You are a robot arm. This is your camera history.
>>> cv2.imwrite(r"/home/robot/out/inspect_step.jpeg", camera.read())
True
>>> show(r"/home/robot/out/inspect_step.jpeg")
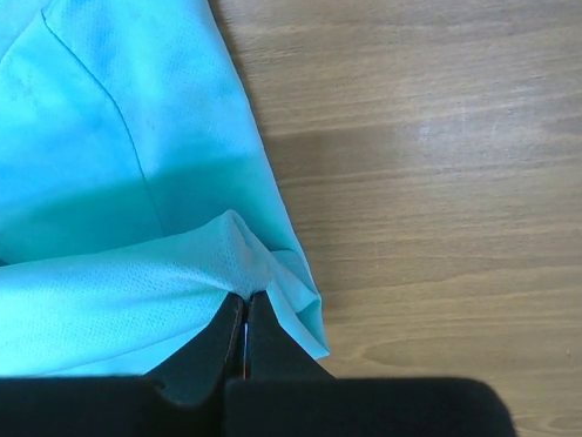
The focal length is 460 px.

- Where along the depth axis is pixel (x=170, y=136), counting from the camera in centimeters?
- 22 cm
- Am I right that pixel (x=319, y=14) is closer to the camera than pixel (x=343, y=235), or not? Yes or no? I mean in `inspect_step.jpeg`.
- Yes
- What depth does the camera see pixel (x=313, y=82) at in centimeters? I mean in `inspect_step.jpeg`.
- 21 cm
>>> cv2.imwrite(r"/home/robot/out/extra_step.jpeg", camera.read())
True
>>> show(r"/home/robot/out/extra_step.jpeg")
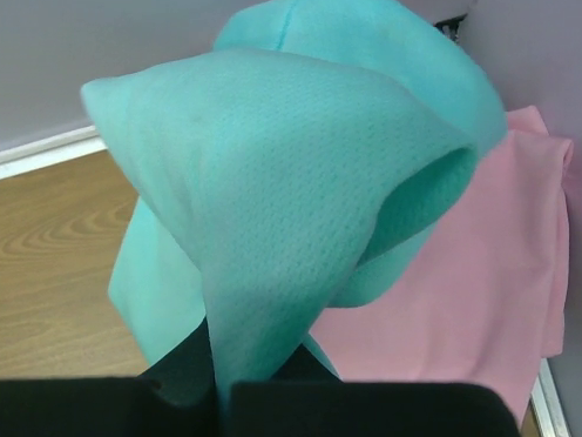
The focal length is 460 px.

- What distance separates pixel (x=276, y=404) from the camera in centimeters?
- 3 cm
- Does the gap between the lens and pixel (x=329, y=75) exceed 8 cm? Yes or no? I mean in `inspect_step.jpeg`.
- Yes
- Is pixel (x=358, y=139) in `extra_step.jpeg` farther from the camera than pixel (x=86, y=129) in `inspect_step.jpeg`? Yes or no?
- No
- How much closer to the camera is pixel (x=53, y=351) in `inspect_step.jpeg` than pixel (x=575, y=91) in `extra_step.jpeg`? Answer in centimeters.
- 11 cm
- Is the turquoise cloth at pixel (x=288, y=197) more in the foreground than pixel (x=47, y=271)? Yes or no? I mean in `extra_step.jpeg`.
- Yes
